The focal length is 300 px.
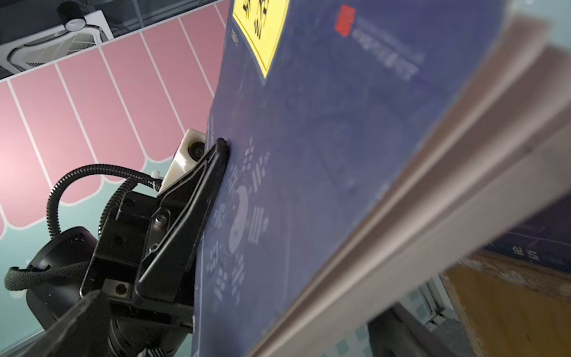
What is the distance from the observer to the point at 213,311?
0.112m

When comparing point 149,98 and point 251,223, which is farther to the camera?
point 149,98

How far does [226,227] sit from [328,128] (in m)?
0.071

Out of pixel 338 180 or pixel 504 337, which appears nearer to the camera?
pixel 338 180

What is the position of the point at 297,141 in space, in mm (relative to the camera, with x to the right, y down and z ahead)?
(2, -9, 78)

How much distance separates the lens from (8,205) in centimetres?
56.0

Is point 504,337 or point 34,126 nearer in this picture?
point 504,337

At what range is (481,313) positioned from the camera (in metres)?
0.275

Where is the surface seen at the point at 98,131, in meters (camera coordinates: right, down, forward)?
(-0.436, -0.101, 0.624)

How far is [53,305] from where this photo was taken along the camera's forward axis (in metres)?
0.210

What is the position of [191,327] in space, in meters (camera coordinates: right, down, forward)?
(-0.056, 0.080, 0.176)

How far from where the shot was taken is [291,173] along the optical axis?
78 millimetres

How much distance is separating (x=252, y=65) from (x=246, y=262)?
0.085m

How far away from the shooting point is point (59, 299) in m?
0.209

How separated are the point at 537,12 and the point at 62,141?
0.860m

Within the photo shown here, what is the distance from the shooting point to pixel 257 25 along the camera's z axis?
0.440 ft

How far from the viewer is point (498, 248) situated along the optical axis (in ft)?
0.713

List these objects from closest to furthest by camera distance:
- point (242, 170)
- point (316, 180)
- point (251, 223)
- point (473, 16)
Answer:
1. point (473, 16)
2. point (316, 180)
3. point (251, 223)
4. point (242, 170)

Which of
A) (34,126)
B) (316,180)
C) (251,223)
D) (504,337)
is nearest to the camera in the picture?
(316,180)

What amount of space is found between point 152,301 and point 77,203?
603 mm

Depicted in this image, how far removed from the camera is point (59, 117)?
595mm

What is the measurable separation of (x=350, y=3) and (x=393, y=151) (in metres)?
0.032

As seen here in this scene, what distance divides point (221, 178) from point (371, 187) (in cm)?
10.5
